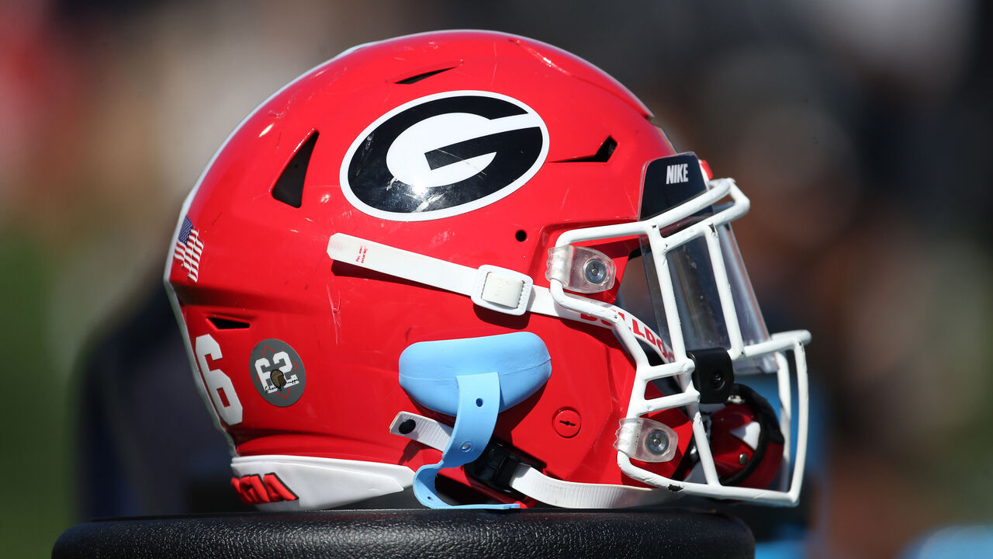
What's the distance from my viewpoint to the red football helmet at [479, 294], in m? 0.570 metres
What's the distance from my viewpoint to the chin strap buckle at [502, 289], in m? 0.569 metres
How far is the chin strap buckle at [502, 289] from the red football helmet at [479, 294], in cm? 1.2 centimetres
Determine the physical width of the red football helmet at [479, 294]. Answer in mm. 255 millimetres
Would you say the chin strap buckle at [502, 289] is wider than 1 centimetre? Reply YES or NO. YES
